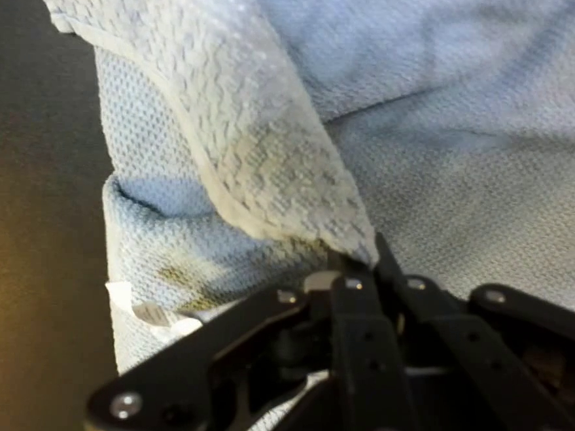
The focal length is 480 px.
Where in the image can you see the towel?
(441, 203)

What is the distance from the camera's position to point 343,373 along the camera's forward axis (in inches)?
3.42

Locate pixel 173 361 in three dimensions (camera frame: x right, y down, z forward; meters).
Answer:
(-0.023, 0.029, 0.095)

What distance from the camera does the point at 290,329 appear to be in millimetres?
118

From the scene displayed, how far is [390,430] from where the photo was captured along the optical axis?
0.07 metres

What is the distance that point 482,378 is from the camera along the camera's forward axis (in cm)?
8.6

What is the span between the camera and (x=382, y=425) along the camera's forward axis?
71 millimetres

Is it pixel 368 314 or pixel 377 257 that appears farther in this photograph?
pixel 377 257

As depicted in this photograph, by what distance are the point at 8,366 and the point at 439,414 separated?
0.37 metres

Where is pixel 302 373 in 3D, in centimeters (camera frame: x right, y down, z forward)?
(0.4, 4.1, 12.3)

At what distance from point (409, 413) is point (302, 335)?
50mm

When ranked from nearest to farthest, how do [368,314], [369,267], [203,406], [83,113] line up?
1. [203,406]
2. [368,314]
3. [369,267]
4. [83,113]

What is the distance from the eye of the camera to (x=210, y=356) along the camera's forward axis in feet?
0.32

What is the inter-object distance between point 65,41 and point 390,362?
28.5cm

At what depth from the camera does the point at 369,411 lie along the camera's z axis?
7.4 centimetres

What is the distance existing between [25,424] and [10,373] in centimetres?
4.7

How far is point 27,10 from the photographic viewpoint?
11.19 inches

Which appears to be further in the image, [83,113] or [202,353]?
[83,113]
